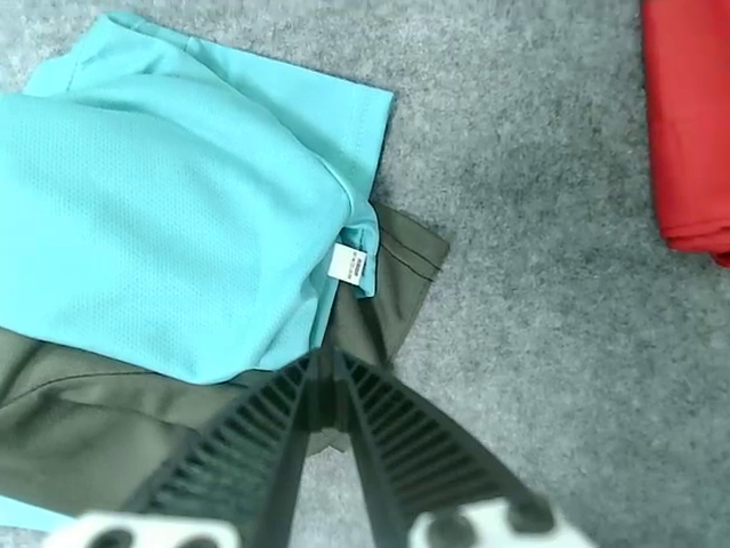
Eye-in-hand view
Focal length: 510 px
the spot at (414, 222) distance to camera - 212 millimetres
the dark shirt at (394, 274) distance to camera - 210 millimetres
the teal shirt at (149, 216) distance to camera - 173 millimetres
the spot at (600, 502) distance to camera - 215 millimetres
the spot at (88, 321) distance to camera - 165 millimetres
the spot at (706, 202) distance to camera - 197 millimetres
